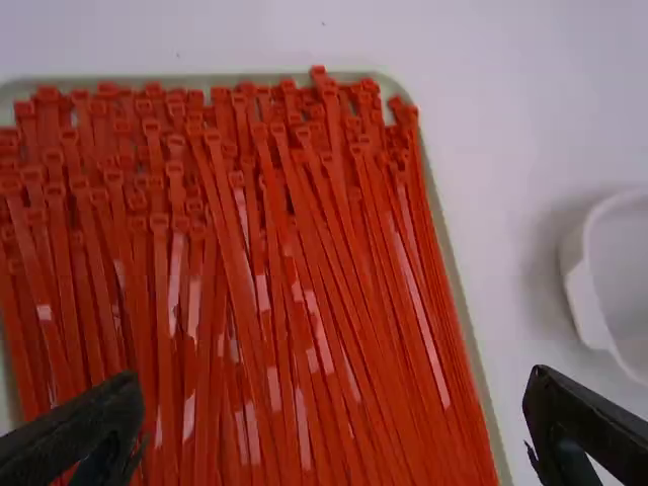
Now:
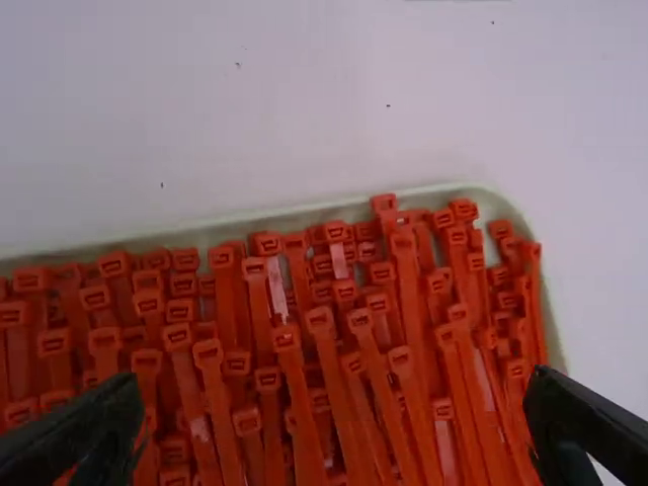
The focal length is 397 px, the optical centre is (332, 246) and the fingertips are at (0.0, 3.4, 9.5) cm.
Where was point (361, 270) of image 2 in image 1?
[304, 114]
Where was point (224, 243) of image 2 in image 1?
[219, 87]
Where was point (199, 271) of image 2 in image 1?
[204, 103]
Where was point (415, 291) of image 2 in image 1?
[337, 122]
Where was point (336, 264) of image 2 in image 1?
[289, 105]
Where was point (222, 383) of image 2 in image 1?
[221, 156]
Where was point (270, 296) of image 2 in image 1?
[249, 117]
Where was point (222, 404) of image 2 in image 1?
[221, 166]
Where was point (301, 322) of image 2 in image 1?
[268, 133]
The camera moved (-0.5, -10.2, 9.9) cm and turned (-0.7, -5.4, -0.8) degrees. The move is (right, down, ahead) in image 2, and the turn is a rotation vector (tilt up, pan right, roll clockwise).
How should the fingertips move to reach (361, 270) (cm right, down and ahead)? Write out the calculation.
Match in image 1: (304, 114)
Lens distortion: small
Corrected for the turn = (304, 114) rotated by (0.7, 5.4, 0.8) degrees = (343, 109)
Shift in y = 109 − 270 = -161 px
Pixels from centre = 109 − 246 = -137 px
Depth = (focal length × move down − pixels from centre × move ahead) ÷ shift = (397 × (-10.2) − (-137) × 9.9) ÷ (-161) = (-4049.4 − (-1356.3)) ÷ (-161) = -2693.1 ÷ (-161) = 16.7 cm
Right of the camera = (x − centre x) × depth ÷ focal length = (361 − 332) × 16.7 ÷ 397 = 1.2 cm
Down from the camera = (y − centre y) × depth ÷ focal length = (270 − 246) × 16.7 ÷ 397 = 1.0 cm
Offset = (right, down, depth) − fingertips = (1.2, 1.0, 16.7) − (0.0, 3.4, 9.5) = (1.2, -2.4, 7.2) cm
Between the fingers? no
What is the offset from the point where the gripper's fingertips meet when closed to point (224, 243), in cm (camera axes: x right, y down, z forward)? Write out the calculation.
Match in image 1: (219, 87)
Lens distortion: small
Corrected for the turn = (219, 87) rotated by (0.7, 5.4, 0.8) degrees = (260, 84)
Shift in y = 84 − 243 = -159 px
Pixels from centre = 84 − 246 = -162 px
Depth = (focal length × move down − pixels from centre × move ahead) ÷ shift = (397 × (-10.2) − (-162) × 9.9) ÷ (-159) = (-4049.4 − (-1603.8)) ÷ (-159) = -2445.6 ÷ (-159) = 15.4 cm
Right of the camera = (x − centre x) × depth ÷ focal length = (224 − 332) × 15.4 ÷ 397 = -4.2 cm
Down from the camera = (y − centre y) × depth ÷ focal length = (243 − 246) × 15.4 ÷ 397 = -0.1 cm
Offset = (right, down, depth) − fingertips = (-4.2, -0.1, 15.4) − (0.0, 3.4, 9.5) = (-4.2, -3.5, 5.9) cm
Between the fingers? no
